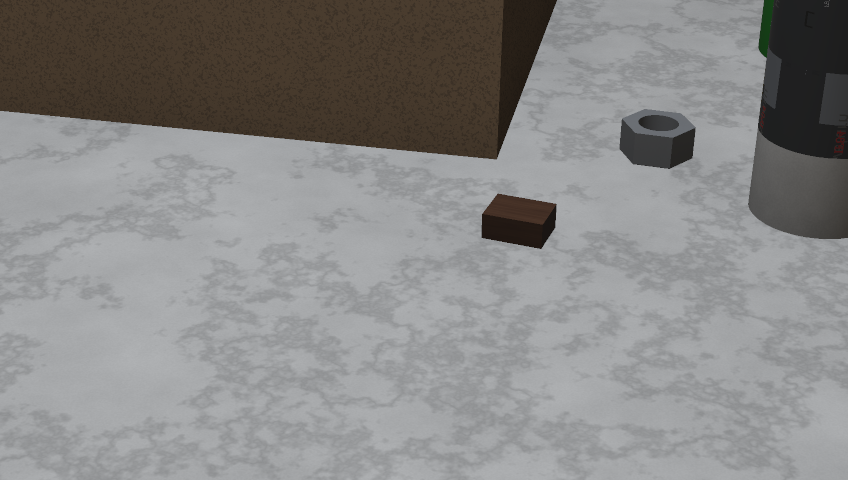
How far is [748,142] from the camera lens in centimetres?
79.0

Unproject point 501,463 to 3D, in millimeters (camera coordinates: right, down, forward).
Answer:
(27, 79, 540)

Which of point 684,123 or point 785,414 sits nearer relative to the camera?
point 785,414

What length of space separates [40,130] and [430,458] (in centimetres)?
34.4

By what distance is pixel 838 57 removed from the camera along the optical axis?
65.6 cm

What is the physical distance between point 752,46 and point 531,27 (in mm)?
148

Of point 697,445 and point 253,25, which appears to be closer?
point 697,445

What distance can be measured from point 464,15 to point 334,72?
73 millimetres

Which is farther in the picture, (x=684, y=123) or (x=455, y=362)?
(x=684, y=123)

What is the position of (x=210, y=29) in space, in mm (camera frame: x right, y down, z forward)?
(-106, -105, 765)

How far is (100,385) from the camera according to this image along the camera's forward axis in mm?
580

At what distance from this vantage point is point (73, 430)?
21.79 inches

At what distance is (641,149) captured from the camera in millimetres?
759

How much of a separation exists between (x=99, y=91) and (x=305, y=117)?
0.110 meters

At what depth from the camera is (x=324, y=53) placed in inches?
29.87

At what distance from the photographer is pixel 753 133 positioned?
801mm

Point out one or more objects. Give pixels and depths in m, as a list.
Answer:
- nut (657,138): 0.754 m

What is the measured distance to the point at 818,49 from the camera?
0.658 m
